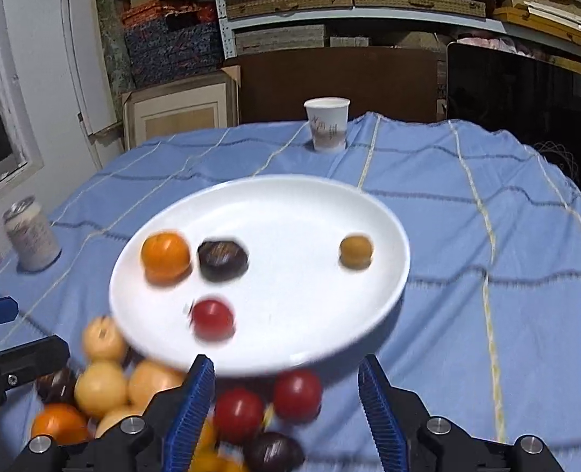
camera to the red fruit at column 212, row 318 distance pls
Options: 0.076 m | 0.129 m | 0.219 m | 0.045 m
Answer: 0.219 m
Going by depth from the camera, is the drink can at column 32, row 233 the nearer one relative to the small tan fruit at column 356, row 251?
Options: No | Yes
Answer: No
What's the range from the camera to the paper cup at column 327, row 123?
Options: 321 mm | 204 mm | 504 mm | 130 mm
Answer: 504 mm
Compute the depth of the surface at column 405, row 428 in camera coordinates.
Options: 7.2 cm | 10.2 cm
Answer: 7.2 cm
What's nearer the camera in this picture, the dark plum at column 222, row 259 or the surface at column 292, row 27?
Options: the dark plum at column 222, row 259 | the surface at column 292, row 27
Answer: the dark plum at column 222, row 259
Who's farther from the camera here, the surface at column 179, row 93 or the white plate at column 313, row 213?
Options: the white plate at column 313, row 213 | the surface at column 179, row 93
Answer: the surface at column 179, row 93
